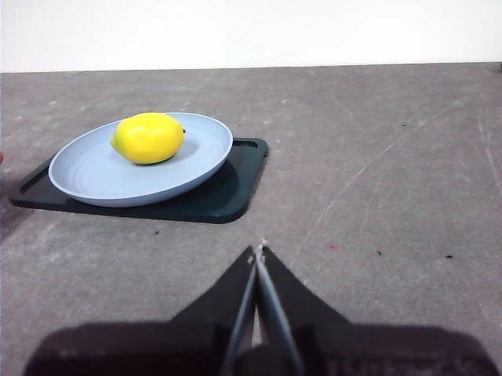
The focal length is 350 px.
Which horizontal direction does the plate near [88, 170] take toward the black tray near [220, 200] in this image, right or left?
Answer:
right
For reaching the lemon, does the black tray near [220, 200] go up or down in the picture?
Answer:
up
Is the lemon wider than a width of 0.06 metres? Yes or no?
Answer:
yes
